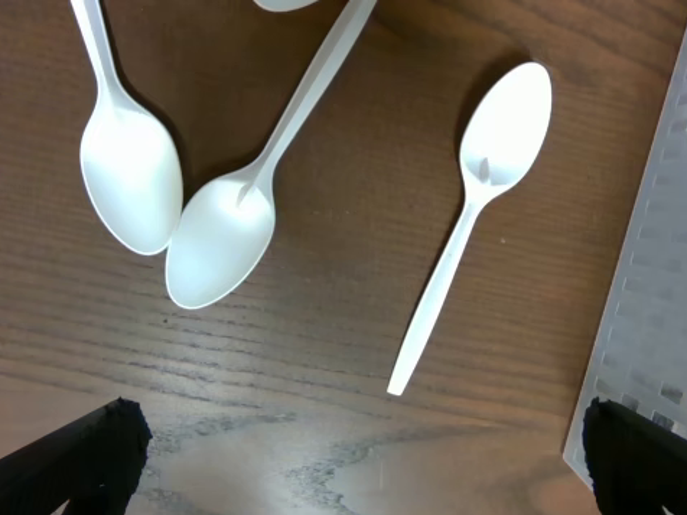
The tool-frame vertical offset from the gripper line to the white spoon at 508,124 comes out to 33mm up.
In the gripper's forward direction, the gap from the tips to the white spoon at 508,124 measures 153mm.
The distance separating the smooth white handle at 440,279 from the fingertips is 144mm.
From the hand's current position, the white spoon at 508,124 is to the right.
